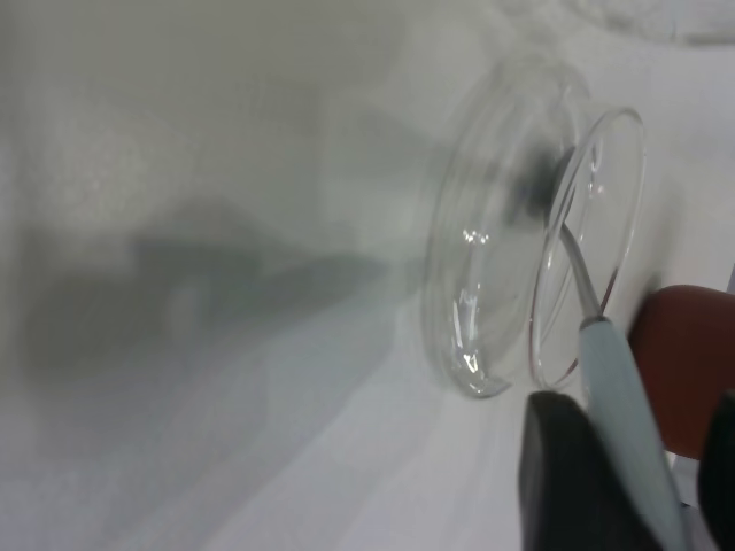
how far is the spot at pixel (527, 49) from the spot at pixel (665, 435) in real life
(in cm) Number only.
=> 25.2
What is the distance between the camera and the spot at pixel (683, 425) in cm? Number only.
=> 35.7
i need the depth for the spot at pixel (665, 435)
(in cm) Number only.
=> 36.6
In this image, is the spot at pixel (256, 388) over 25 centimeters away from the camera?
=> No
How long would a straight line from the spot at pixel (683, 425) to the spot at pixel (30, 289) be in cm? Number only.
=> 34.2
